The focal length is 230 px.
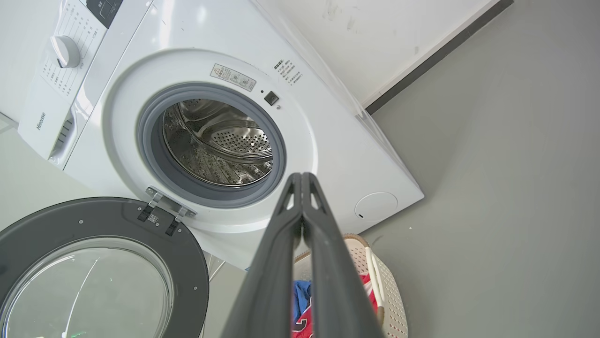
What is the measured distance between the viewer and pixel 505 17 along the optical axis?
80.8 cm

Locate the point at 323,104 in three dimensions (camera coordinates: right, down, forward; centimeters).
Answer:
(5.0, -12.1, 44.9)

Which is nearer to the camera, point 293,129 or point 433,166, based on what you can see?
point 293,129

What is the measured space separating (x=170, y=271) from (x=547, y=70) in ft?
3.598

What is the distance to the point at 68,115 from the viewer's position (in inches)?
18.27

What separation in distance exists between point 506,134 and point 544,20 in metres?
0.455

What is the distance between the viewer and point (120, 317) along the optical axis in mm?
485

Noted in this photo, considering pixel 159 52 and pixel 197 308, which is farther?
pixel 197 308

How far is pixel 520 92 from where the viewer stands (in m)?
0.602

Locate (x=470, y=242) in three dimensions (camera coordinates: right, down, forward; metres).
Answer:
(0.375, 0.162, 0.491)

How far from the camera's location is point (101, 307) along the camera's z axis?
1.537ft

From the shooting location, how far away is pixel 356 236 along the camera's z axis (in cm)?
52.5

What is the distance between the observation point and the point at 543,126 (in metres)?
0.509

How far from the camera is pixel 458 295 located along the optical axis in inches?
17.72

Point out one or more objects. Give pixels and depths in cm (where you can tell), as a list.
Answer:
- white washing machine (328, 154): 51.5 cm
- white laundry basket (387, 290)

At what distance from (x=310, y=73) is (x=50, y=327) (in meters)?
0.684

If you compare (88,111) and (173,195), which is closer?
(88,111)

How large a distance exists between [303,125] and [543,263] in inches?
19.92
